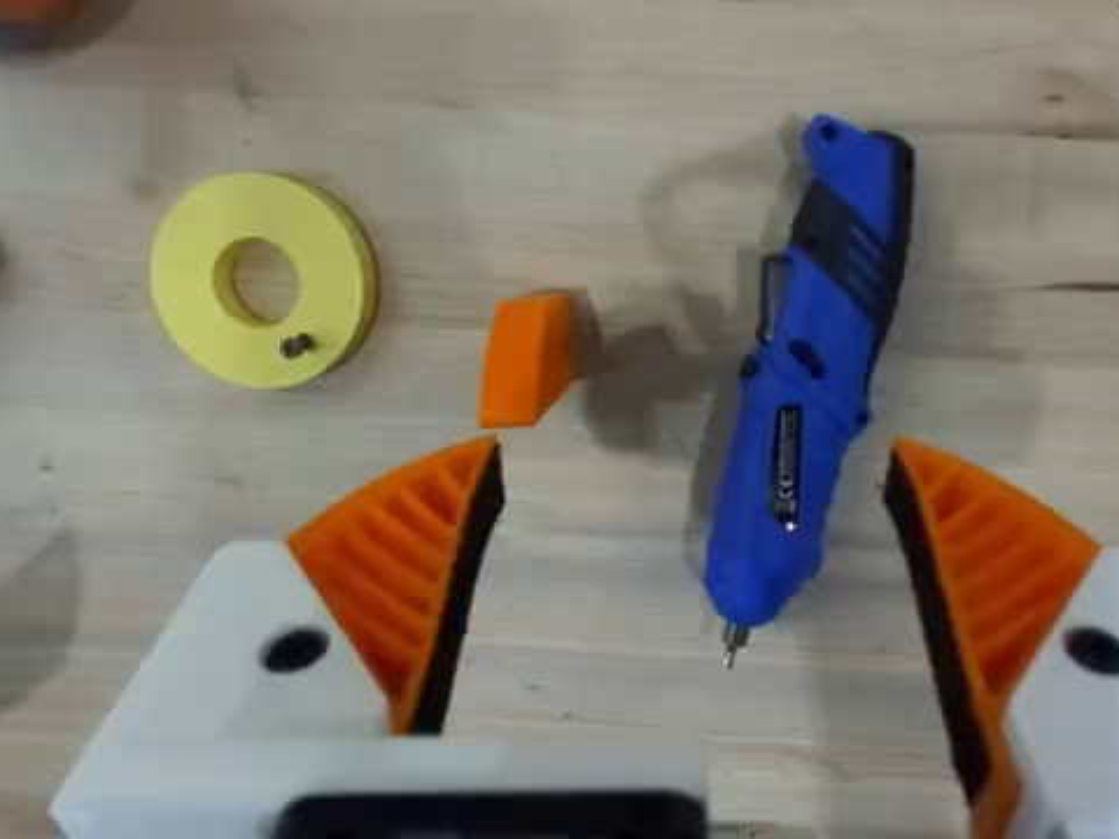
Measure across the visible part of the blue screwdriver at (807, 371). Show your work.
True size ≈ 21.9 cm
Edges: (740, 646), (866, 132)
Apparent size = √((866 − 740)² + (646 − 132)²) = 529 px
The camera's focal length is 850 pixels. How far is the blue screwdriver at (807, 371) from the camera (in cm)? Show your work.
Distance from the camera = focal length × true size ÷ apparent size = 850 × 21.9 ÷ 529 = 35.2 cm
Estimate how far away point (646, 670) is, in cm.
40.1
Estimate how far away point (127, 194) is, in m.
0.361
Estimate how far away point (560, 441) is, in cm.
37.9
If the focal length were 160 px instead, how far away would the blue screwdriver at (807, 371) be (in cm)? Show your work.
Distance from the camera = focal length × true size ÷ apparent size = 160 × 21.9 ÷ 529 = 6.6 cm
